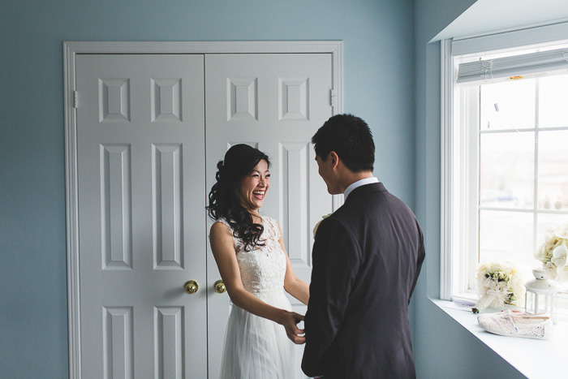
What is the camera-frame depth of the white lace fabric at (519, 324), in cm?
156.3
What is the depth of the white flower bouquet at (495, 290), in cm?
175.0
